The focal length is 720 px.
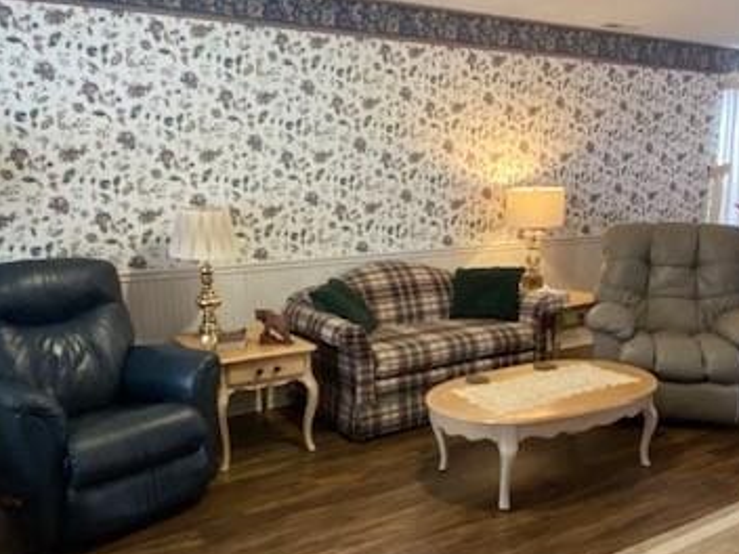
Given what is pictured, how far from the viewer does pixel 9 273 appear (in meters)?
3.23

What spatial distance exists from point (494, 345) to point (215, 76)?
7.21 ft

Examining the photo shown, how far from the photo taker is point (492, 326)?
436cm

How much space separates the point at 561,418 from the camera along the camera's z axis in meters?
3.02

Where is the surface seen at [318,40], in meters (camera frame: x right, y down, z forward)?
(-0.30, -1.39, 4.38)

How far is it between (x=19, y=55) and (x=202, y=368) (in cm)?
179

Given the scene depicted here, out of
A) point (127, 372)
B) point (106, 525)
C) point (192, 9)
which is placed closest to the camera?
point (106, 525)

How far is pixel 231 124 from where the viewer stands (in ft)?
13.7

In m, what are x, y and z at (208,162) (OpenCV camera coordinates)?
(-0.89, -0.63, 4.12)

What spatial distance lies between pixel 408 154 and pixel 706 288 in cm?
205

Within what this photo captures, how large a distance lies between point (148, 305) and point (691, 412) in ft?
10.1

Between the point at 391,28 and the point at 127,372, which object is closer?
the point at 127,372

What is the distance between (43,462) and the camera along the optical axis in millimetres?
2686

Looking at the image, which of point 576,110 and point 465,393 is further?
point 576,110

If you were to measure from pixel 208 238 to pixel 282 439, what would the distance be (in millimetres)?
1196

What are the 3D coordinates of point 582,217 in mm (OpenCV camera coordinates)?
(1725, -478, 5781)

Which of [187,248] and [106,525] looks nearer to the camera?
[106,525]

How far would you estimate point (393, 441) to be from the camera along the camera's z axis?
3893mm

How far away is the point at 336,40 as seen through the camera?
4.44 metres

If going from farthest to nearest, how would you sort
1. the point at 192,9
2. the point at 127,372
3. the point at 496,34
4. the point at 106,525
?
the point at 496,34 > the point at 192,9 > the point at 127,372 > the point at 106,525

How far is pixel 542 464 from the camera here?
3.52 meters

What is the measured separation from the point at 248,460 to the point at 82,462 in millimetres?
1090

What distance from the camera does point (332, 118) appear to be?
4.48m
